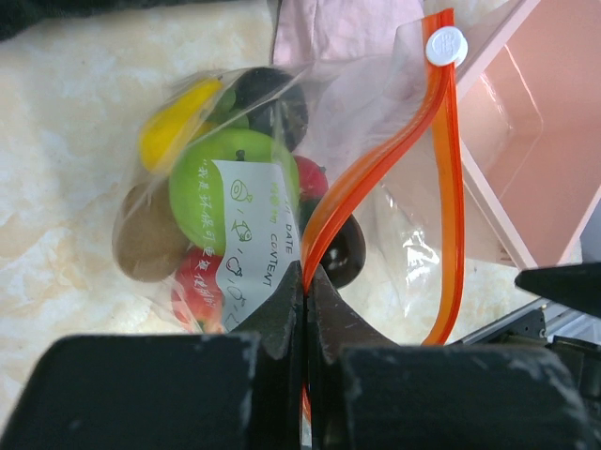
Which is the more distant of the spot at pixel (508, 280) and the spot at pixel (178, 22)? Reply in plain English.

The spot at pixel (508, 280) is farther.

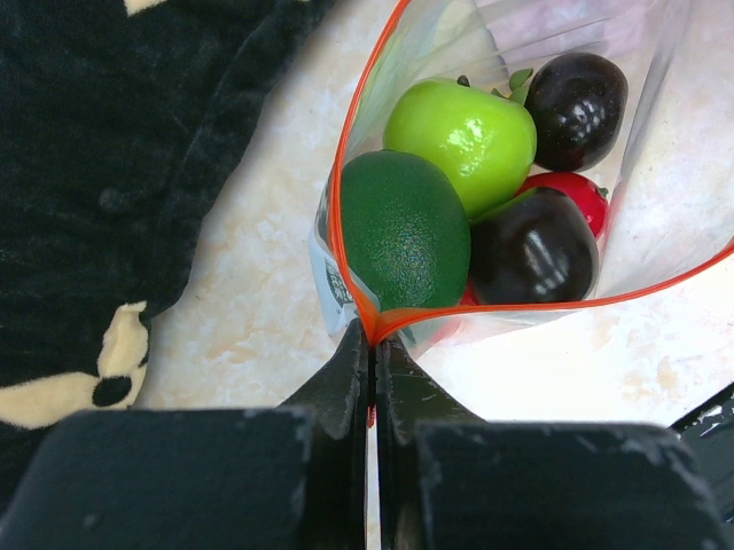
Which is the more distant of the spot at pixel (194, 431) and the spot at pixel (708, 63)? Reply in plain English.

The spot at pixel (708, 63) is farther.

